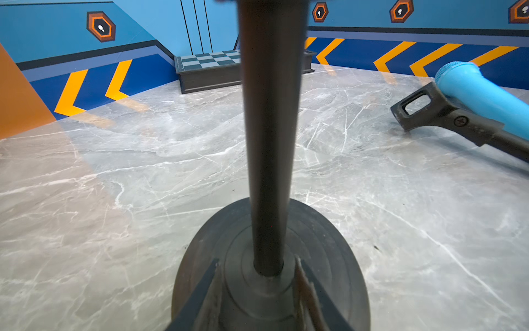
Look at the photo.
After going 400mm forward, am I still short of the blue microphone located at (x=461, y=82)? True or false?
False.
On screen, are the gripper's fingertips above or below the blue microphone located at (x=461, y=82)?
Below.
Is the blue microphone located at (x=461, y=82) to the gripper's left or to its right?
Right.
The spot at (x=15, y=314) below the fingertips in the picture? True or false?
True.
